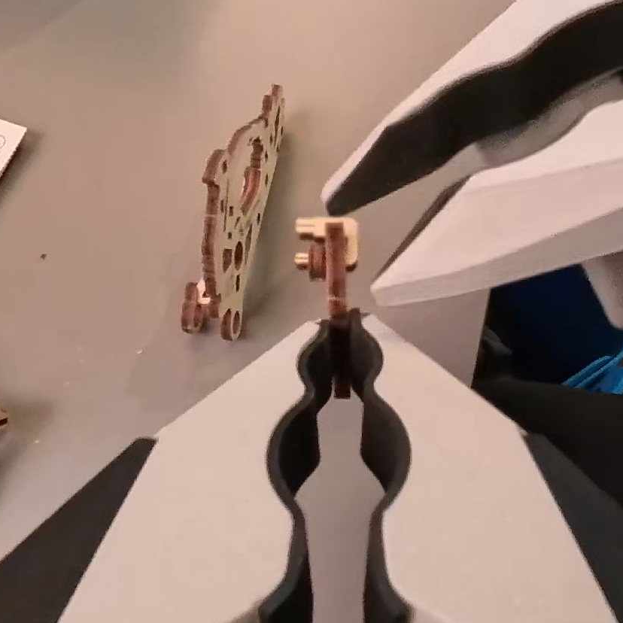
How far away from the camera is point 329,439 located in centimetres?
19.8

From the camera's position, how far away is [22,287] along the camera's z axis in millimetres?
236

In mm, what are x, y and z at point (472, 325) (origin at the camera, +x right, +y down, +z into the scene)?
(56, 6, 206)

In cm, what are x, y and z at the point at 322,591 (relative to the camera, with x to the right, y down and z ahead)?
(0.4, 8.8, 17.9)

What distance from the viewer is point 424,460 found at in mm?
87

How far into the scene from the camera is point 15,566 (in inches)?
2.86

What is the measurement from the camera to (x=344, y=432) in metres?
0.198

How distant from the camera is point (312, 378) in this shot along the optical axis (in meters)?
0.116

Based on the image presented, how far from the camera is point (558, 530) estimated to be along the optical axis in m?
0.074

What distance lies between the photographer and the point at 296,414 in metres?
0.099

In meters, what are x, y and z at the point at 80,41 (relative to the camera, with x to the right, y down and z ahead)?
(-0.097, -0.112, 0.279)

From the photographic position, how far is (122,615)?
6.6 cm
